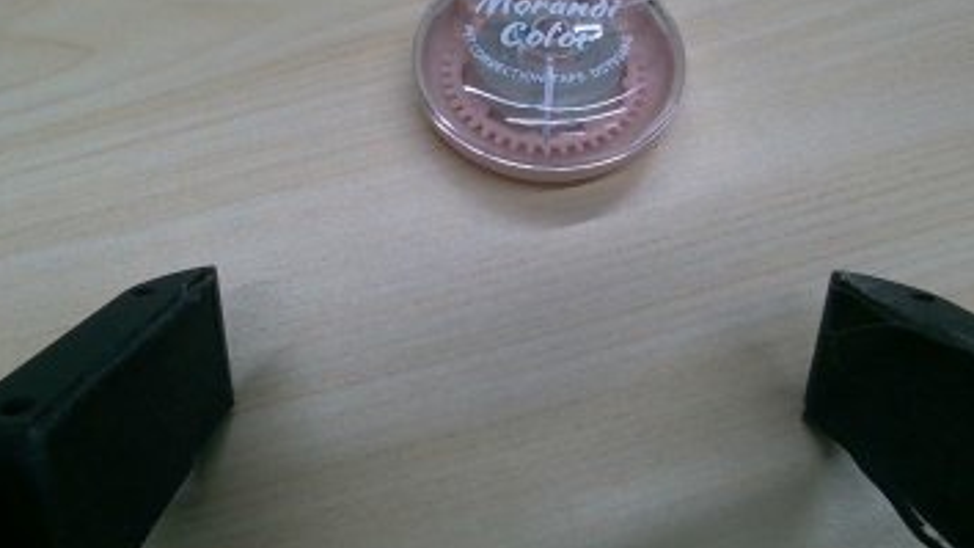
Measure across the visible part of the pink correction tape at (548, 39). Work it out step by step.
Actual size ~ 5.2 cm
Edges: (416, 56), (683, 56)
Size in pixels = 683 - 416 = 267 px
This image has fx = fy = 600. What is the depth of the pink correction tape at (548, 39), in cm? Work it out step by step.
Distance from the camera = focal length * actual size / size in pixels = 600 * 5.2 / 267 = 11.7 cm
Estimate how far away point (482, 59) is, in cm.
11.0
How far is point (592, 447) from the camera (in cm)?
9.4
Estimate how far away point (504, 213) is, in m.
0.112
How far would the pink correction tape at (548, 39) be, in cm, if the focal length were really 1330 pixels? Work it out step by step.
Distance from the camera = focal length * actual size / size in pixels = 1330 * 5.2 / 267 = 25.9 cm
